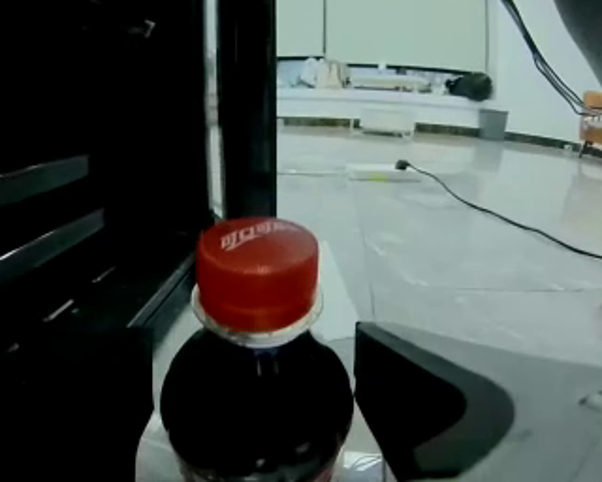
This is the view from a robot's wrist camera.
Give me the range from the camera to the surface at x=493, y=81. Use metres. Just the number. 2.42
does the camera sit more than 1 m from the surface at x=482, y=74 Yes.
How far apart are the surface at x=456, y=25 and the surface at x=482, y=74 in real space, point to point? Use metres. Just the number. 0.63
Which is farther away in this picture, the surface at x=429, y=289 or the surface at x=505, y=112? surface at x=505, y=112
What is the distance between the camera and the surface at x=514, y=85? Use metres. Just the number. 2.38
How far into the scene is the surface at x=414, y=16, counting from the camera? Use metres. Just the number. 2.31
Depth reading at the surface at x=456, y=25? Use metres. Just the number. 2.29
